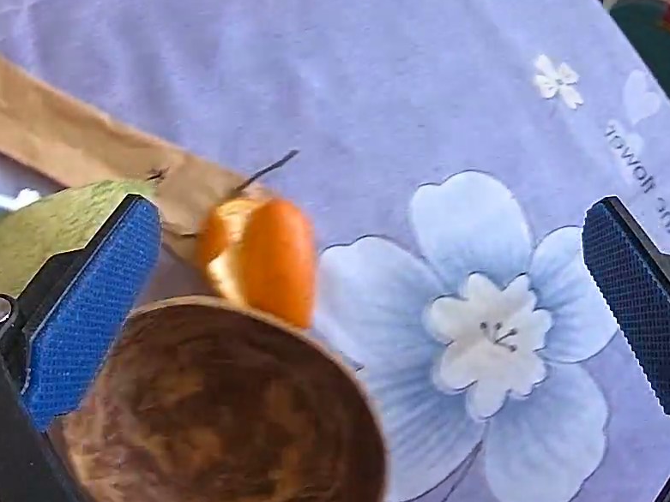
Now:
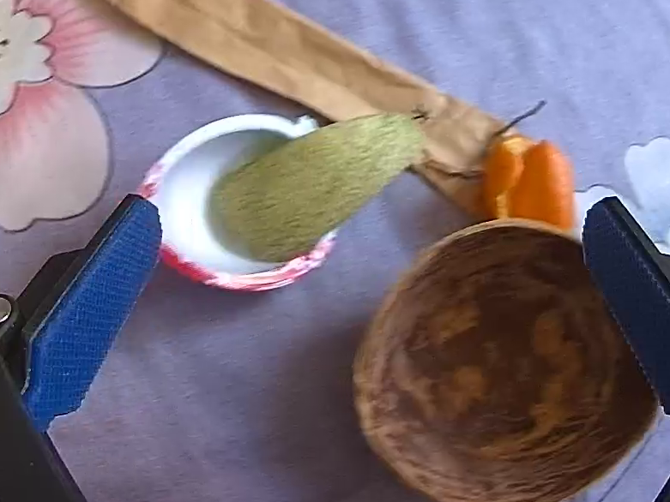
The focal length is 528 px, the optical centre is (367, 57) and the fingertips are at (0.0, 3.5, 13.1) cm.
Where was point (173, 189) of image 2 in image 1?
out of view
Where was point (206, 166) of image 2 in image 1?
out of view
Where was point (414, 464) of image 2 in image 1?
out of view
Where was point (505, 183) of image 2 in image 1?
[218, 251]
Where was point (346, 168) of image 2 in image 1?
[54, 239]
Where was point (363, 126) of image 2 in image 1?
[73, 197]
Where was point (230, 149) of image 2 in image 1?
out of view
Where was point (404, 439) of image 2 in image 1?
[134, 489]
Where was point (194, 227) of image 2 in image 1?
out of view
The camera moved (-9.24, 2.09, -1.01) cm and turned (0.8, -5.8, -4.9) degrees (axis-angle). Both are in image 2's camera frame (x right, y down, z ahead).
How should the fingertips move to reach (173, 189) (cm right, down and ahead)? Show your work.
Same point in image 1: out of view, so can't triangulate
Depth ≈ 14.9 cm
Right of the camera ≈ -5.9 cm
Down from the camera ≈ 4.0 cm
Offset = (right, down, depth) − fingertips = (-5.9, 4.0, 14.9) − (0.0, 3.5, 13.1) = (-5.9, 0.5, 1.8) cm
Between the fingers? no
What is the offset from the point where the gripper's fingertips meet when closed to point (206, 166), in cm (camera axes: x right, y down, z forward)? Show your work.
Same point in image 1: out of view, so can't triangulate
Depth ≈ 16.4 cm
Right of the camera ≈ -5.2 cm
Down from the camera ≈ 3.6 cm
Offset = (right, down, depth) − fingertips = (-5.2, 3.6, 16.4) − (0.0, 3.5, 13.1) = (-5.2, 0.1, 3.3) cm
Between the fingers? no
